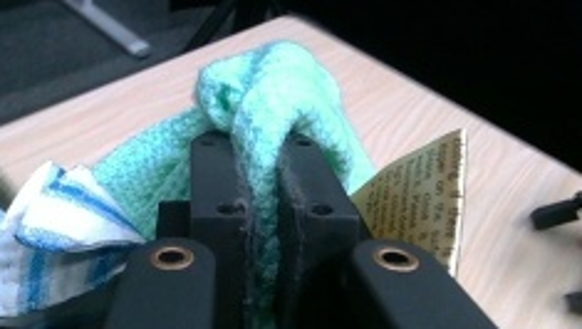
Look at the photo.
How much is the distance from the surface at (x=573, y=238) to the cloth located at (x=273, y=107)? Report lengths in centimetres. around 55 centimetres
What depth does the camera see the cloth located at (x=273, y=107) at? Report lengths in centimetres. around 10 centimetres
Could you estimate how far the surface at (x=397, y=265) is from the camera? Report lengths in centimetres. around 8 centimetres
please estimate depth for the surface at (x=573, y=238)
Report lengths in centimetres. around 58 centimetres
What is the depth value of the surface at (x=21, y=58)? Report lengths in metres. around 1.65 metres
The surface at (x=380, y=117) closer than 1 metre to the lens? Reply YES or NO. YES
